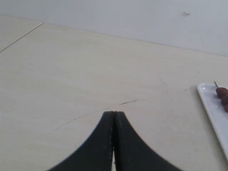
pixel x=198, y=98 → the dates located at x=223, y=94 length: 0.06 metres.
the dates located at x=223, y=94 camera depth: 0.43 metres.
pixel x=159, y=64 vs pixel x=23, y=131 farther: Pixel x=159, y=64.
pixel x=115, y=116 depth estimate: 0.11 metres.
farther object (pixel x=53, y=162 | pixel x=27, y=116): Pixel x=27, y=116.
